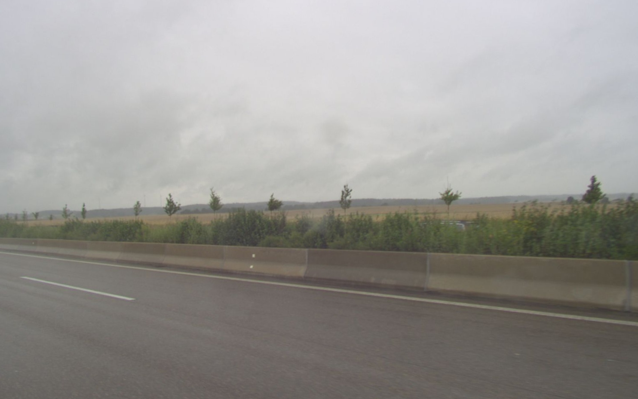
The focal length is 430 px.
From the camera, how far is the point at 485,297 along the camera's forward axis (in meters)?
9.00

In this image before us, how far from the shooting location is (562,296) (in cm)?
822

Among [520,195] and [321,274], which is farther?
[321,274]

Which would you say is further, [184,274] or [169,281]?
[184,274]

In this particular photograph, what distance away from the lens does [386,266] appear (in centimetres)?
1045

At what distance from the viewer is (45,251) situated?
2370cm

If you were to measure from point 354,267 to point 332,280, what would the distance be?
2.22 feet

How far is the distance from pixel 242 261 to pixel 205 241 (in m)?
2.81

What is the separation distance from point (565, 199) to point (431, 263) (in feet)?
9.41

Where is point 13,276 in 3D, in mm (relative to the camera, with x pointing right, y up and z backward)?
(-9647, -2343, -12582)

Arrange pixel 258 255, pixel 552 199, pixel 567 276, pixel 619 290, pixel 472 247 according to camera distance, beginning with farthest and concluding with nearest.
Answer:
pixel 258 255, pixel 472 247, pixel 552 199, pixel 567 276, pixel 619 290

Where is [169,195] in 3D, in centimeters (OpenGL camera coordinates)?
(-2149, 60, -5972)

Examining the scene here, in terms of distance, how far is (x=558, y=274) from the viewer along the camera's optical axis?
334 inches

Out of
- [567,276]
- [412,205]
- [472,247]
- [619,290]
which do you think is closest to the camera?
[619,290]

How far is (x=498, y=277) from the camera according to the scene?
905cm

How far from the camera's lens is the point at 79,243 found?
20919 mm

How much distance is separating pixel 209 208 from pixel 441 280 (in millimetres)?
46874

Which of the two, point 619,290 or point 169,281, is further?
point 169,281

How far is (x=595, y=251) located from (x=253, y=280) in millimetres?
8391

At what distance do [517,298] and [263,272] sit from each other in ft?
22.4

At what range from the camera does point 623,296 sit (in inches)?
308

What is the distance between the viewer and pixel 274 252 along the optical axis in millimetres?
12712

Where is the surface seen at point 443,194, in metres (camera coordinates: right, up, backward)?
(10.44, 0.36, -37.48)
